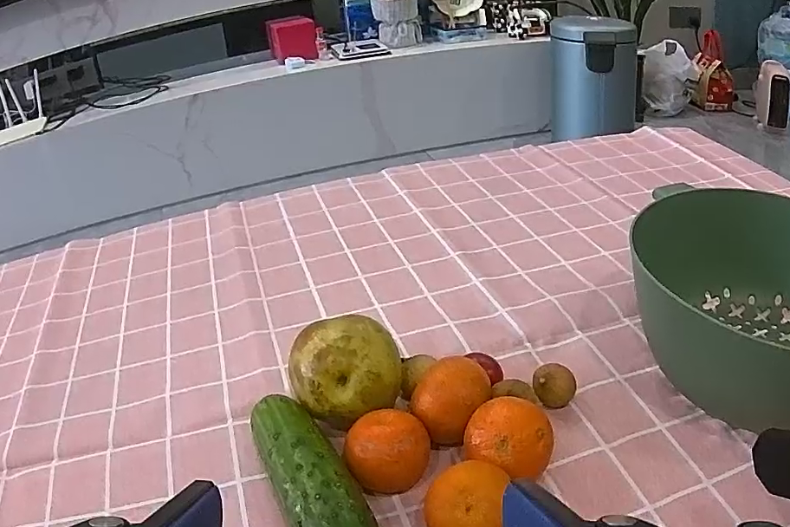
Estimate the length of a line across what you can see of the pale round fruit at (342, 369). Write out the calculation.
Actual size ≈ 6.1 cm
Edges: (293, 393), (395, 344)
Apparent size = √((395 - 293)² + (393 - 344)²) = 113 px
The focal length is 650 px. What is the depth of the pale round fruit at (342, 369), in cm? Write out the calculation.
Depth = focal length × actual size / apparent size = 650 × 6.1 / 113 = 35.1 cm
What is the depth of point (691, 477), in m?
0.32
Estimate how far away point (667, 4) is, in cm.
205.5
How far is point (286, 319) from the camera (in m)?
0.50
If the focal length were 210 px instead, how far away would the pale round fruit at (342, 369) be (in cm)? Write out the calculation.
Depth = focal length × actual size / apparent size = 210 × 6.1 / 113 = 11.3 cm
